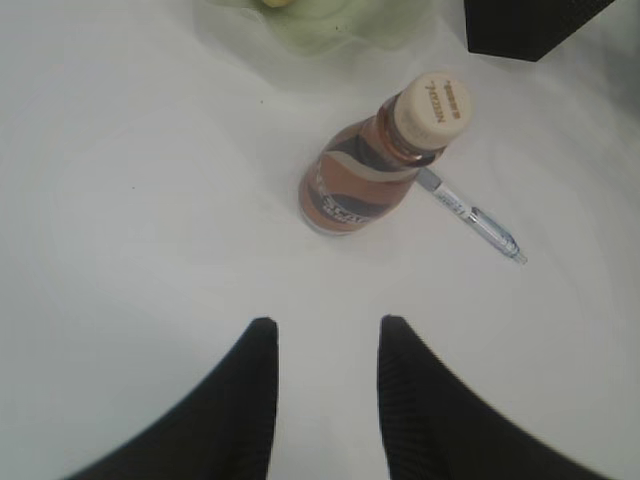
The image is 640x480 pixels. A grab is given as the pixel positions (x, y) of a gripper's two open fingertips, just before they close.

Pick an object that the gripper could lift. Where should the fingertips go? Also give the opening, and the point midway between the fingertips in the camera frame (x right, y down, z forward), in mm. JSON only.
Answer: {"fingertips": [[362, 91], [443, 183]], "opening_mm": 59, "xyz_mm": [40, -42, 239]}

